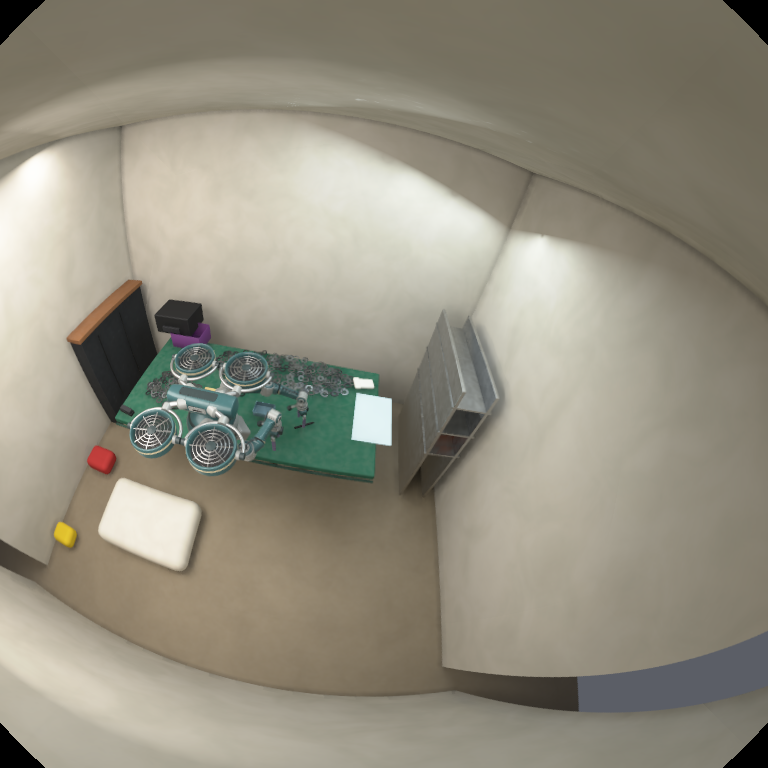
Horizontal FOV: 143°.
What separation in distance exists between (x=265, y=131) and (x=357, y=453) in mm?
2321

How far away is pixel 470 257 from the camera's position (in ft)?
7.223

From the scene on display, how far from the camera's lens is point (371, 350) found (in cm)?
287.9

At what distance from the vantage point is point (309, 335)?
108.87 inches

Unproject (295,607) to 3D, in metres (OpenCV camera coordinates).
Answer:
(-0.628, 1.585, 1.726)

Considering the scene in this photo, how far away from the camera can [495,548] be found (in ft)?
5.017

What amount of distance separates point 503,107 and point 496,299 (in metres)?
1.848

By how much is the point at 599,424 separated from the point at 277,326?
2.584 metres

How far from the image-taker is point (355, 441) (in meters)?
2.013

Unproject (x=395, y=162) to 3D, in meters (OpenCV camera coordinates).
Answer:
(0.078, -1.500, 1.717)

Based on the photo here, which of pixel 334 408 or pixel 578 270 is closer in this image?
pixel 578 270

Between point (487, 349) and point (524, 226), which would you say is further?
point (487, 349)

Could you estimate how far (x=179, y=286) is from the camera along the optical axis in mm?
2348

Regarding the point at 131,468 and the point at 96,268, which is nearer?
the point at 96,268

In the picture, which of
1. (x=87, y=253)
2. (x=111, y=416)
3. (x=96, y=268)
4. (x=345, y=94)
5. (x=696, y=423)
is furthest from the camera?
(x=111, y=416)

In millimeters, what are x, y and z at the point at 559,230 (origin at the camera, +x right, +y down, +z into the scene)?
(996, -871, 1405)

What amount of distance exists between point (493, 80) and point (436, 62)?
0.286ft

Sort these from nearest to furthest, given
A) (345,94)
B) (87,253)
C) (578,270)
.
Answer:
(345,94), (578,270), (87,253)

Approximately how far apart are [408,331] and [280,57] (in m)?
2.446

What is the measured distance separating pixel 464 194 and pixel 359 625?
3.164 meters

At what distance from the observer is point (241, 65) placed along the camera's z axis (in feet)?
1.119

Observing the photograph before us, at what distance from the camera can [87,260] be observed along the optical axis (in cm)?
151.5

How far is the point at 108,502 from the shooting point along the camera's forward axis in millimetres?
1618
